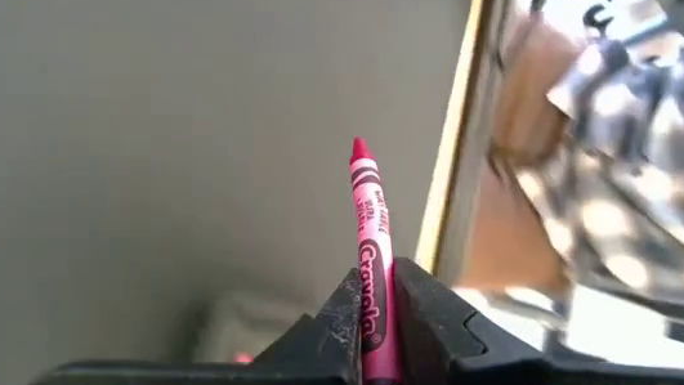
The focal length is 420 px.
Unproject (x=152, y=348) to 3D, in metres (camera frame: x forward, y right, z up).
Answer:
(0.177, -0.084, -0.069)

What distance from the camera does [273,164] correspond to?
0.207 metres

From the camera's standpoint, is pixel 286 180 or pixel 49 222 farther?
pixel 286 180

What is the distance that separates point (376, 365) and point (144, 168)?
0.431 feet

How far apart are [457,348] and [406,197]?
192mm

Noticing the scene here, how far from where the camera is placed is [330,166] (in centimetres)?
22.6

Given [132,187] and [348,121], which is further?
[348,121]

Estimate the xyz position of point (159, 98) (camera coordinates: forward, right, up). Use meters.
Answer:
(0.174, -0.078, 0.040)

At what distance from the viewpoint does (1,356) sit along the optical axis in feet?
0.477

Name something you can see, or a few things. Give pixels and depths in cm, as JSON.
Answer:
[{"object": "pink crayon", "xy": [370, 249], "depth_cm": 11.5}]

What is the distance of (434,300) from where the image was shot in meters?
0.089

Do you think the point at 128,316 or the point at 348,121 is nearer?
the point at 128,316

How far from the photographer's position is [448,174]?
280 mm

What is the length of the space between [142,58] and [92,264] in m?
0.087

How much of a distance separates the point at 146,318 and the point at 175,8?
0.135 meters

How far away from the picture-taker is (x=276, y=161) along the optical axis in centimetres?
20.8

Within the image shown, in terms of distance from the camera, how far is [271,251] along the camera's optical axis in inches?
8.18

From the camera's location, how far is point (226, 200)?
0.634 feet
